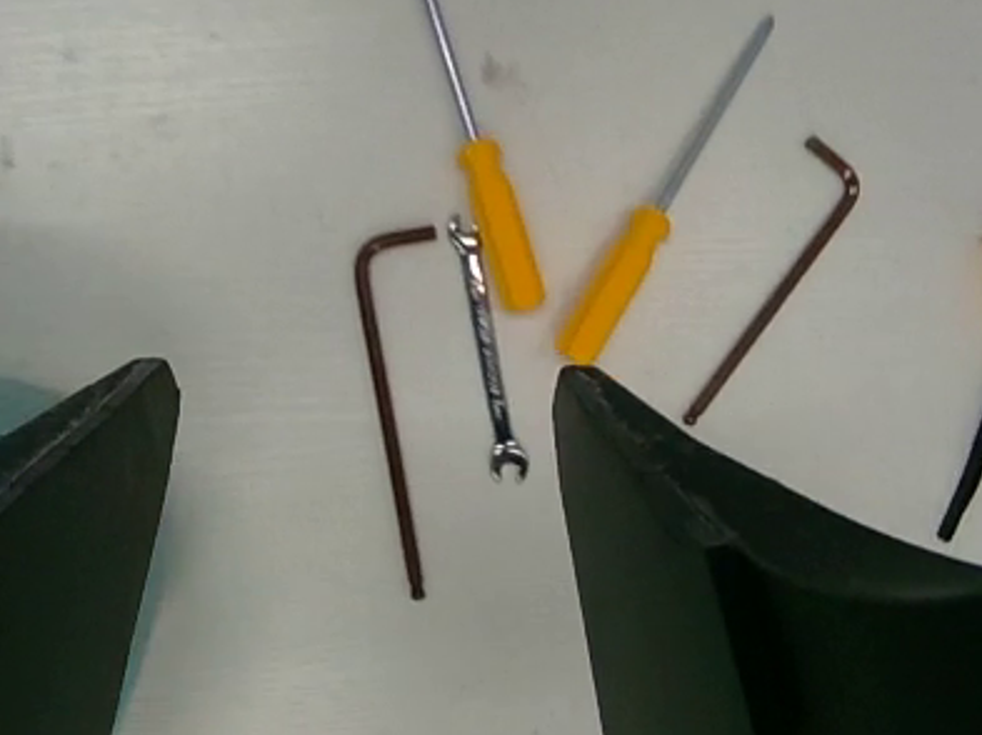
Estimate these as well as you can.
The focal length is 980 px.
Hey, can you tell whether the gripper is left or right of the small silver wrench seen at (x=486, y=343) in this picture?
left
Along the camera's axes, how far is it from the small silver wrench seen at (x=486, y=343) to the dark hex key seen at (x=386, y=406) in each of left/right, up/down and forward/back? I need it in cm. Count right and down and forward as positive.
(-3.9, +2.4, -0.4)
